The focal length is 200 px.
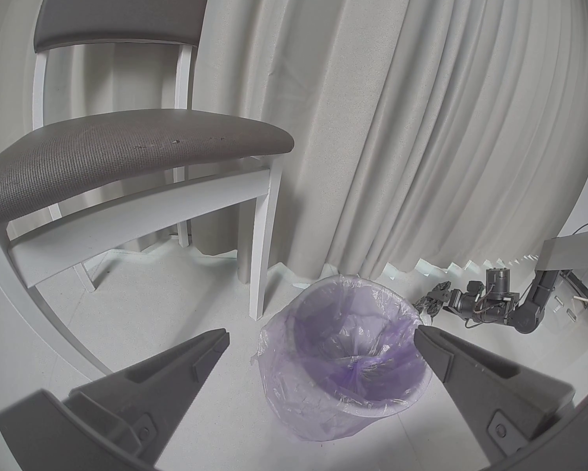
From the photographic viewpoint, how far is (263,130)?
0.228 metres

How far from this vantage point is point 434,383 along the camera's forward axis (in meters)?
0.404

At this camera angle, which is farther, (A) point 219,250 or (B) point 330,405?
(A) point 219,250

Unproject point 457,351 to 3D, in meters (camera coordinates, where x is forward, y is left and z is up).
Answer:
(0.054, -0.059, -0.044)

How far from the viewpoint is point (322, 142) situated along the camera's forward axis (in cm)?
44.8

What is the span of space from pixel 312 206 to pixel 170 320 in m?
0.470

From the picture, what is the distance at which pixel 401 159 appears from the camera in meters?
0.430

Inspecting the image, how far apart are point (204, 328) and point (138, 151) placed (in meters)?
0.462

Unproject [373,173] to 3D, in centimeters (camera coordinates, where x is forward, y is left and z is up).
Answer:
(50.4, -21.2, 16.6)

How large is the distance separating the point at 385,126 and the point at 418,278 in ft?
2.144

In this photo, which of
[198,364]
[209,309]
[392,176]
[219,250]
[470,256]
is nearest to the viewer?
[198,364]

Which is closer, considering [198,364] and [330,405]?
[198,364]

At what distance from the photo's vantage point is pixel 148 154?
0.435 ft

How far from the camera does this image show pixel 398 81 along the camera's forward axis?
374 millimetres

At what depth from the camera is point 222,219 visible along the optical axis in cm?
58.2

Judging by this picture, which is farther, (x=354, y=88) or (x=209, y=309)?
(x=209, y=309)

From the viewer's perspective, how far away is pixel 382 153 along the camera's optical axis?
0.466m

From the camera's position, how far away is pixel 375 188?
504 millimetres

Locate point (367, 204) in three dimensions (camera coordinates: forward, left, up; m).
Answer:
(0.539, -0.204, 0.087)

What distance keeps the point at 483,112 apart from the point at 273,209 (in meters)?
0.684

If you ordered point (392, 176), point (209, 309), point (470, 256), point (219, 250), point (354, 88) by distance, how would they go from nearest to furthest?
point (354, 88), point (392, 176), point (209, 309), point (219, 250), point (470, 256)

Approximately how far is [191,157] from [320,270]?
527mm

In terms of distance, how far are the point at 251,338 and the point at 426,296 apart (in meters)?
0.512
